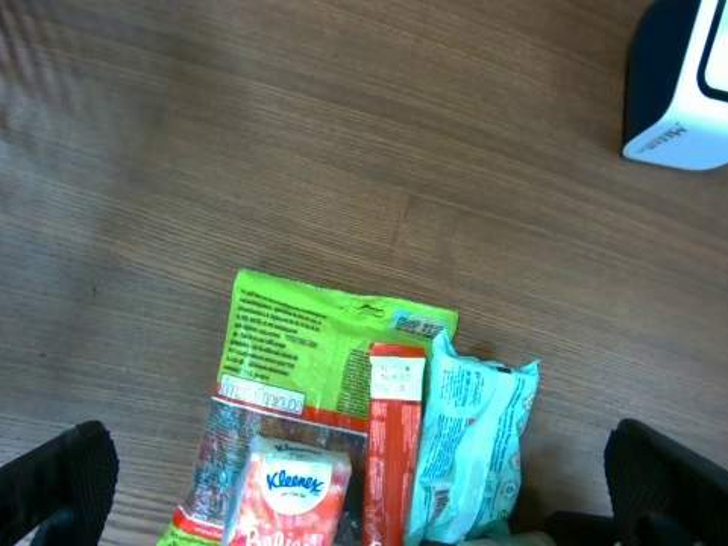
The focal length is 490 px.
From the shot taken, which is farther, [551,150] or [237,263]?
[551,150]

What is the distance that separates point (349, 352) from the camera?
29.1 cm

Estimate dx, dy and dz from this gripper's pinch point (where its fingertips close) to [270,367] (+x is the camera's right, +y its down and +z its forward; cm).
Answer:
(-5.2, 1.9, 18.2)

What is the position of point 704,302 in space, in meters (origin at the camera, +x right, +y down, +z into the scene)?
(0.263, 0.023, 0.377)

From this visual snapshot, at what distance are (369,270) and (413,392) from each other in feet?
0.270

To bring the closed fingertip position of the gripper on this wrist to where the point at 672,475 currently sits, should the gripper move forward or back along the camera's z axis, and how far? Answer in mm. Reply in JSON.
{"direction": "back", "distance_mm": 20}

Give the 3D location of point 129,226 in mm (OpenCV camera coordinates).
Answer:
(-139, -27, 290)

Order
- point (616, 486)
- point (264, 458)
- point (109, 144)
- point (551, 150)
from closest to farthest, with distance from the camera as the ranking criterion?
point (616, 486), point (264, 458), point (109, 144), point (551, 150)

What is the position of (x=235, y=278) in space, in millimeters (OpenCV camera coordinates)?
(-74, 3, 285)

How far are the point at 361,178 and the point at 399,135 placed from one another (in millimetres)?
41

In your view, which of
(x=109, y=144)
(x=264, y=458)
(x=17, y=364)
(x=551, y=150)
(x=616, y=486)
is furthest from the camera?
(x=551, y=150)

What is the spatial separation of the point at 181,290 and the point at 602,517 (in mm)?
284

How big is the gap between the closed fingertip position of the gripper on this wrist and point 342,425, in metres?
0.194

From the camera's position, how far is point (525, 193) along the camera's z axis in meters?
0.351

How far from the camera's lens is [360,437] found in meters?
0.281

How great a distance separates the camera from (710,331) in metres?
0.376

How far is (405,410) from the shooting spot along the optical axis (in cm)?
28.4

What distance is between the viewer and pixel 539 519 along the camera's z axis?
13.05 inches

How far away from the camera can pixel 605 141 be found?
0.370 meters

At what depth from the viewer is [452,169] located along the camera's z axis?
1.115ft

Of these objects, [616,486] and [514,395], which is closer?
[616,486]

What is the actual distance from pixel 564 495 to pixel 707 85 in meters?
0.286

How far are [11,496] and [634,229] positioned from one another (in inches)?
15.69

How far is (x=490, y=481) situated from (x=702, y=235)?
0.260m

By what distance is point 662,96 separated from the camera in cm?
32.7

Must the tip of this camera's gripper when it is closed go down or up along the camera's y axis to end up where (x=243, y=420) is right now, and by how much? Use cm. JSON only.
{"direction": "down", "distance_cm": 4.8}

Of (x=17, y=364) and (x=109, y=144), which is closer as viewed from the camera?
(x=17, y=364)
